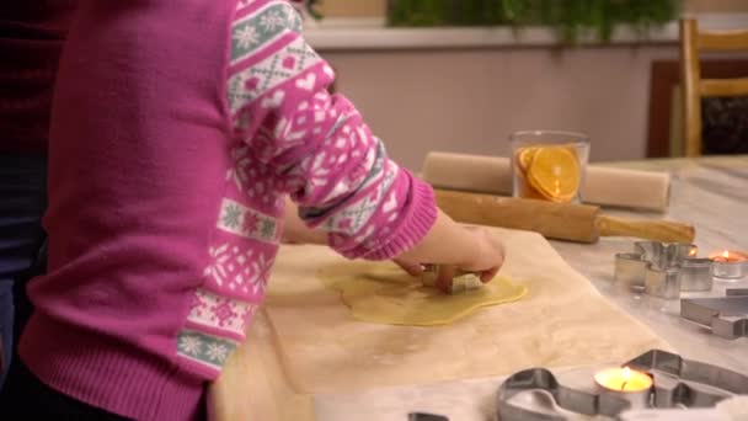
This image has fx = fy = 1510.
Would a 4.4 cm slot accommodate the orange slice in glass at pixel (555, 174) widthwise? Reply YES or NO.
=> NO
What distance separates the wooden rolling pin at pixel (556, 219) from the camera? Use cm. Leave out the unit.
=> 155.5
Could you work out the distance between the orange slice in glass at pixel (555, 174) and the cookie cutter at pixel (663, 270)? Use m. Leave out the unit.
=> 0.317
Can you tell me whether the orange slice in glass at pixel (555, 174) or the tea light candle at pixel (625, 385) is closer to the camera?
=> tea light candle
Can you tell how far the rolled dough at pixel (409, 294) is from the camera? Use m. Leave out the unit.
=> 1.364
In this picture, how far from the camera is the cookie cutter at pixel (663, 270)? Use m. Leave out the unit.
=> 1.352
